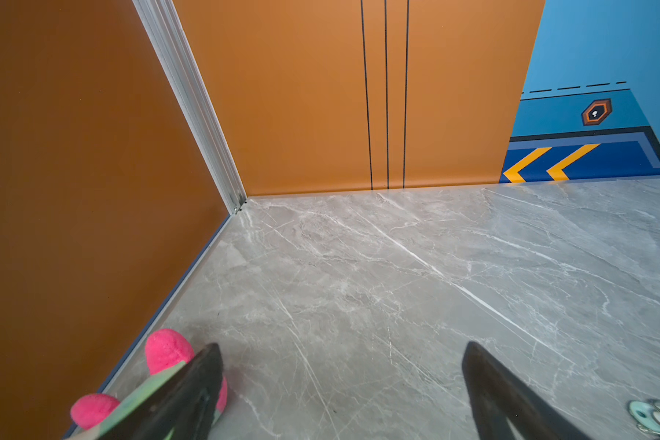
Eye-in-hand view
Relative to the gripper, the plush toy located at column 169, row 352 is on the left.
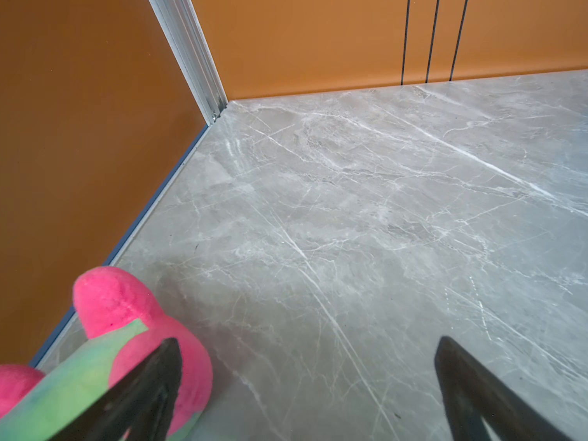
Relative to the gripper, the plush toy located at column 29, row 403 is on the left.
